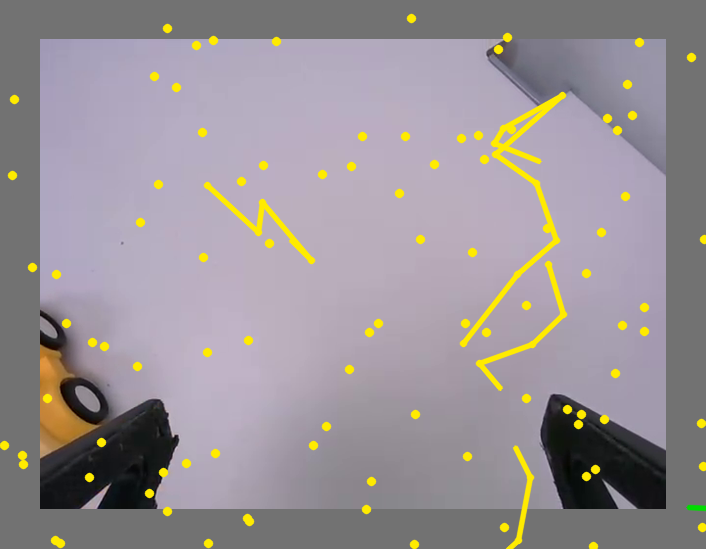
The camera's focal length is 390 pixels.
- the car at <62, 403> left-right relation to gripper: Left
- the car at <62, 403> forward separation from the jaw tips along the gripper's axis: 0.065 meters
